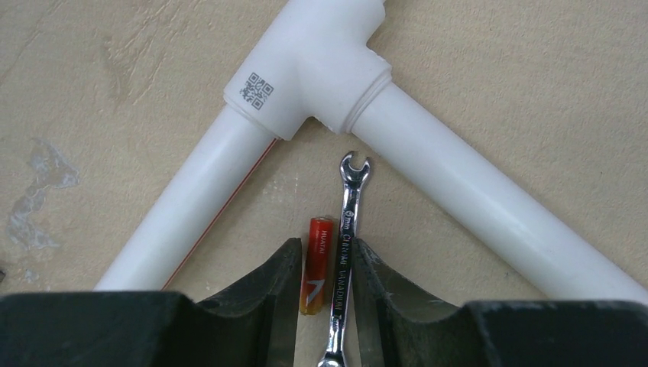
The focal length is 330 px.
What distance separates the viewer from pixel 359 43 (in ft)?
0.407

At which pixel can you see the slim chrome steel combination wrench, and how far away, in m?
(347,222), 0.151 m

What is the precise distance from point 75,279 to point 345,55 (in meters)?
0.179

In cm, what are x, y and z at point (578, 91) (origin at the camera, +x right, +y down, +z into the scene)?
(10.5, -4.1, 13.9)

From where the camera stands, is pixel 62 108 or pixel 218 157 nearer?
pixel 218 157

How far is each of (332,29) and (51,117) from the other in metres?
0.157

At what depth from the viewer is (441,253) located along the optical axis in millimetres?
148

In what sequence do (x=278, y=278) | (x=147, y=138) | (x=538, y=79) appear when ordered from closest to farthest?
(x=278, y=278) < (x=538, y=79) < (x=147, y=138)

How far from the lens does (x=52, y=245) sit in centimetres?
17.4

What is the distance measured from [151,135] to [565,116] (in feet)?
0.628

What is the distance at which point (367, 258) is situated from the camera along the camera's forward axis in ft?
0.365

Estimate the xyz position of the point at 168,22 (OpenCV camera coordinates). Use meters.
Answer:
(-0.080, -0.081, 0.162)

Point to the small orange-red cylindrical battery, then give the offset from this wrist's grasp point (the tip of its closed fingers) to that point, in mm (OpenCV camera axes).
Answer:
(317,264), offset (-4, 7, -2)

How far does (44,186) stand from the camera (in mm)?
174

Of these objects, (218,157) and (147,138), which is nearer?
(218,157)

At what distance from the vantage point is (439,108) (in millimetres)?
147

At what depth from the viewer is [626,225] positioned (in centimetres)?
13.8

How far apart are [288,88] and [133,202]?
0.105 metres

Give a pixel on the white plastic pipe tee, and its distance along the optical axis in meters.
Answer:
[313, 69], 0.121 meters

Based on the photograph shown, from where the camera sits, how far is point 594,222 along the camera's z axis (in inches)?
5.52
